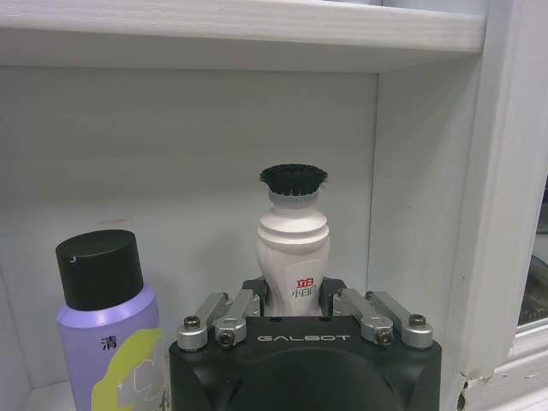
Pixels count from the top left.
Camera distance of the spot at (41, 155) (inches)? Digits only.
7.7
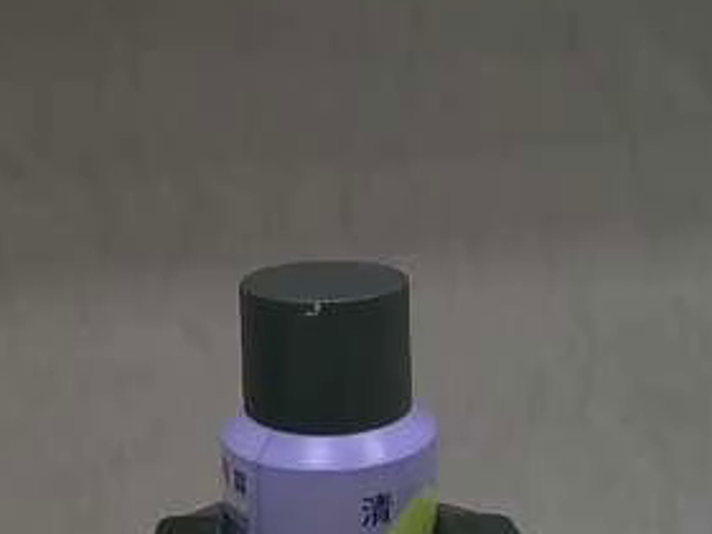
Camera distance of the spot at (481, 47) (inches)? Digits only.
20.4
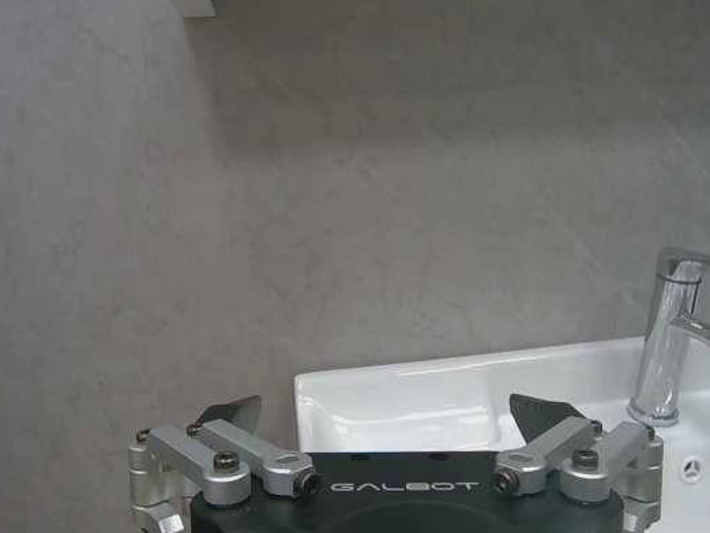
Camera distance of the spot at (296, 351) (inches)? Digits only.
23.4
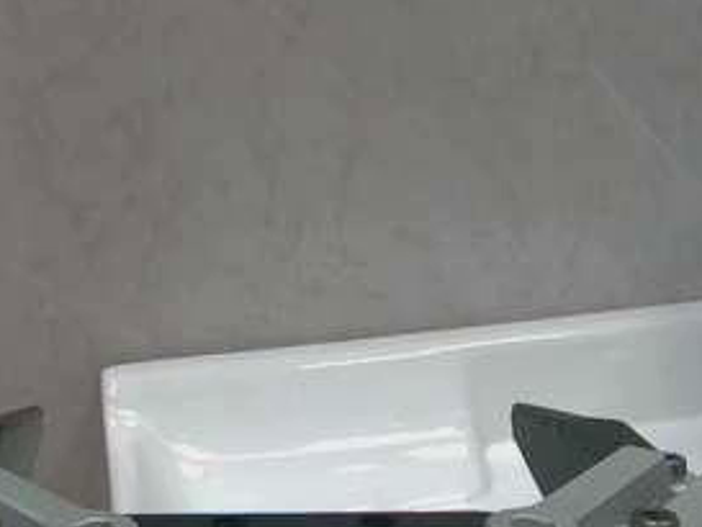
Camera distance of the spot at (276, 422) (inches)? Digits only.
23.2
